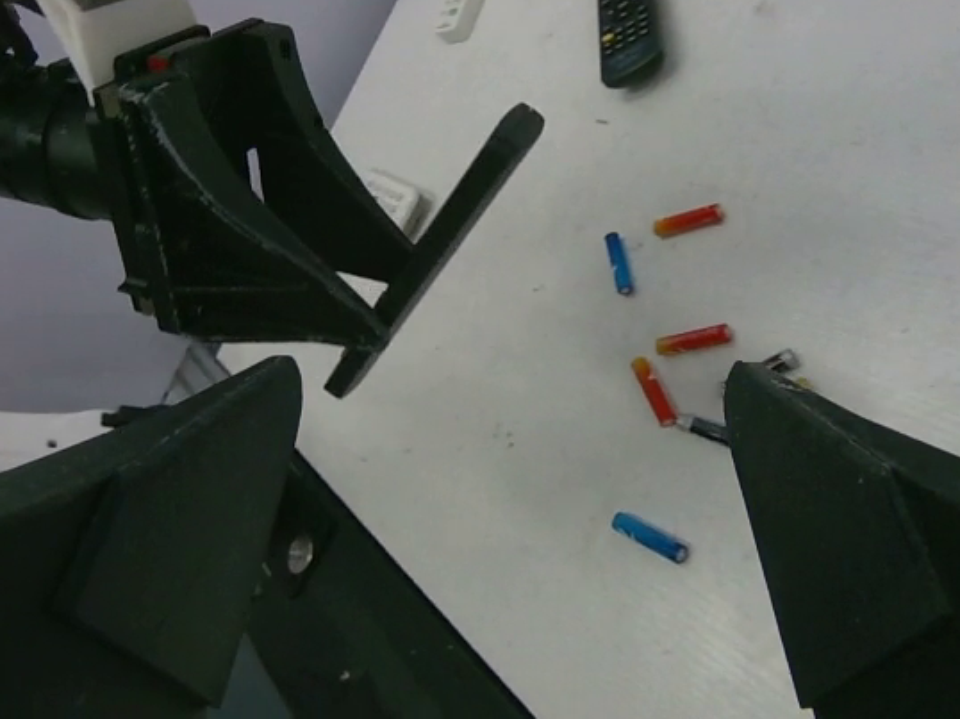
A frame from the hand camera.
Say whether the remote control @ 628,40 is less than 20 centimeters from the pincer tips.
No
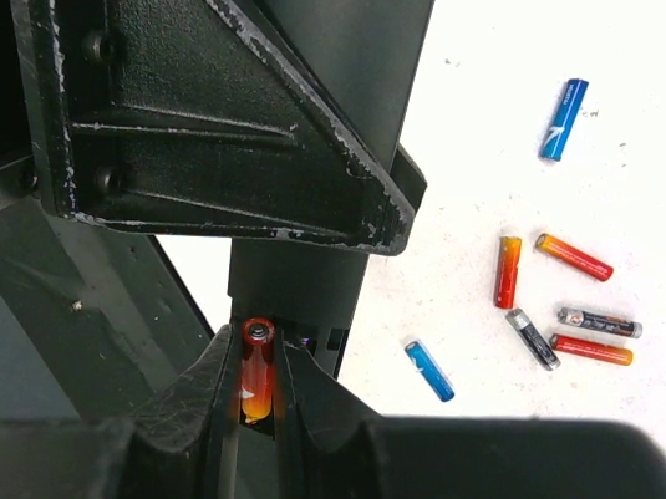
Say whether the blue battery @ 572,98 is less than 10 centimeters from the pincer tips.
No
